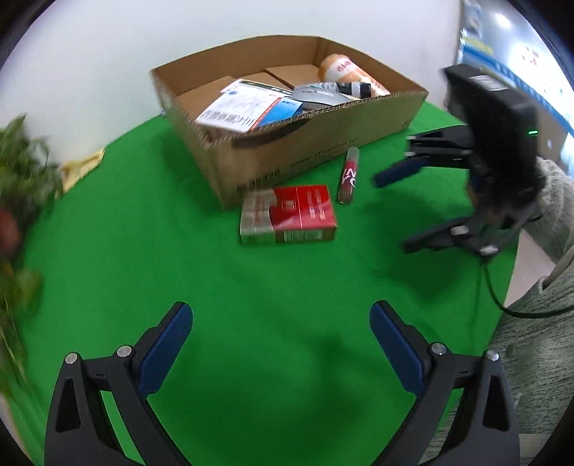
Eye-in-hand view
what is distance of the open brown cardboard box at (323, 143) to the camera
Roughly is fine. ~10 inches
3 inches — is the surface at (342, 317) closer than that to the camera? no
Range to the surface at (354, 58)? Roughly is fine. ~14 inches
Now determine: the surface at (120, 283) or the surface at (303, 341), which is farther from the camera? the surface at (120, 283)
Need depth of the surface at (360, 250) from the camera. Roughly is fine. ~8 inches
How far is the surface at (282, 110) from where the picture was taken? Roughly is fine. ~9 inches
